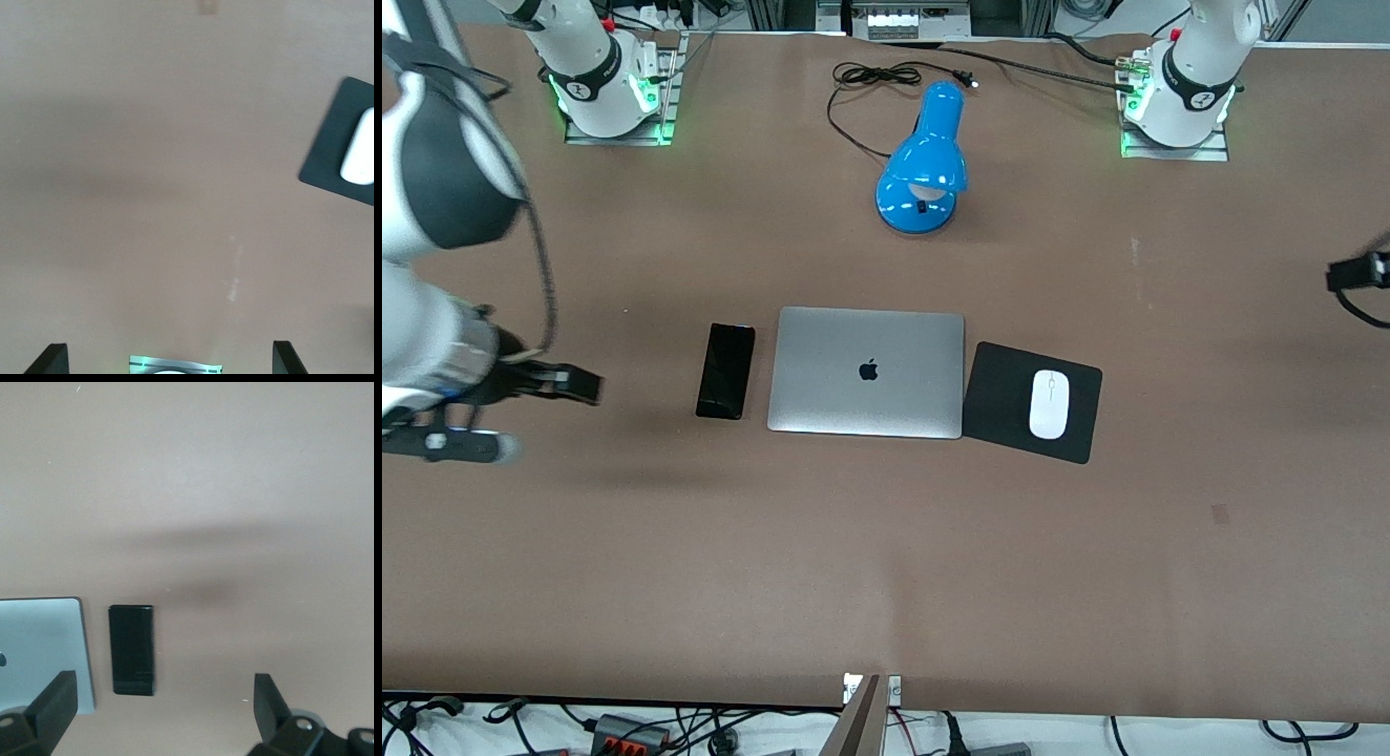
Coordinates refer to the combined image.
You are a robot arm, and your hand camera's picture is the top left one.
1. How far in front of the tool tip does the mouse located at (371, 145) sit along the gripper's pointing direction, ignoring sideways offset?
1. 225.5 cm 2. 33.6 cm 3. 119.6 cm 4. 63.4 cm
2
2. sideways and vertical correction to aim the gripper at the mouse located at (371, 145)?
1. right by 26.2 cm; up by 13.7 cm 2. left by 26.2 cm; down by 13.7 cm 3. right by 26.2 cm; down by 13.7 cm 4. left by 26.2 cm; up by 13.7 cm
1
